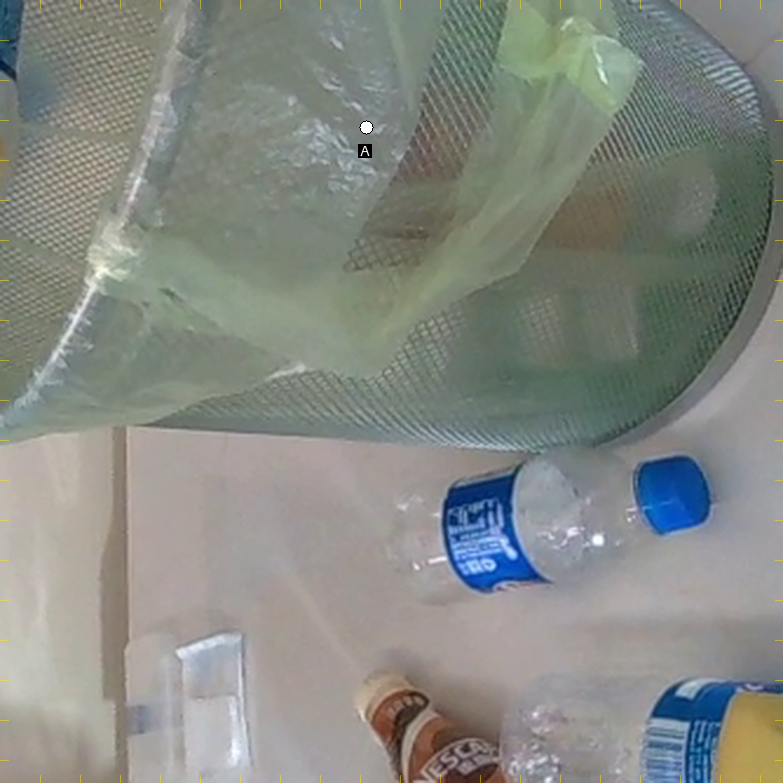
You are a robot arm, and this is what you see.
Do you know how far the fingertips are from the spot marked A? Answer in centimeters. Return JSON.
{"value_cm": 15.5}

